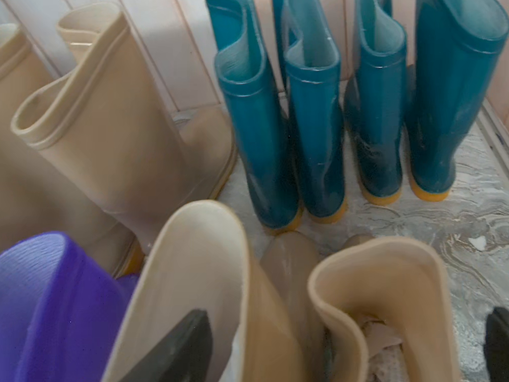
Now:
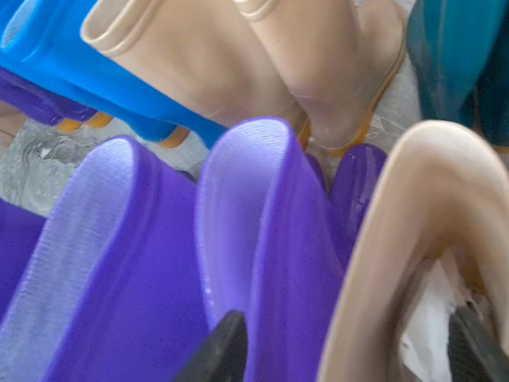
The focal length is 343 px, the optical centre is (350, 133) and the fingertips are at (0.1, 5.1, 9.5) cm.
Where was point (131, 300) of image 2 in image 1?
out of view
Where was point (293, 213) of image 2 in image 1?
[73, 322]
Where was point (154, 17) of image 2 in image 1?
out of view
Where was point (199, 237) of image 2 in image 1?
out of view
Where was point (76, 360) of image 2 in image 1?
out of view
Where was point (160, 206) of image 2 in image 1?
out of view
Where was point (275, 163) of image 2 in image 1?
[50, 276]
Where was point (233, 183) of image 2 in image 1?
[9, 309]
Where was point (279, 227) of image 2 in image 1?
[52, 338]
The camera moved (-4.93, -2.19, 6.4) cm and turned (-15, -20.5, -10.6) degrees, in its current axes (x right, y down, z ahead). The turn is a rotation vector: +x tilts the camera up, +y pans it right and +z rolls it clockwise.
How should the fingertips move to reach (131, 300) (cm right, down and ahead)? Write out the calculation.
Match in image 1: out of view, so can't triangulate
Depth by eye ~ 16.3 cm
Right of the camera ~ -10.3 cm
Down from the camera ~ 7.4 cm
From the fingertips = (right, down, depth) - fingertips = (-10.3, 7.4, 16.3) - (0.1, 5.1, 9.5) = (-10.4, 2.3, 6.8) cm
Between the fingers? no
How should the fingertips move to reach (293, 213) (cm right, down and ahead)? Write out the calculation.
Match in image 1: (73, 322)
Lens distortion: small
Without the rotation = (73, 322) rotated by (15, 20.5, 10.6) degrees = (233, 165)
Shift in x = 233 - 293 = -60 px
Pixels from centre = 233 - 350 = -117 px
Depth = (focal length * move right - pixels from centre * move ahead) / shift = (343 * (-4.93) - (-117) * 6.4) / (-60) = (-1690.99 - (-748.8)) / (-60) = -942.19 / (-60) = 15.7 cm
Right of the camera ~ -2.6 cm
Down from the camera ~ 3.4 cm
From the fingertips = (right, down, depth) - fingertips = (-2.6, 3.4, 15.7) - (0.1, 5.1, 9.5) = (-2.7, -1.7, 6.2) cm
Between the fingers? no
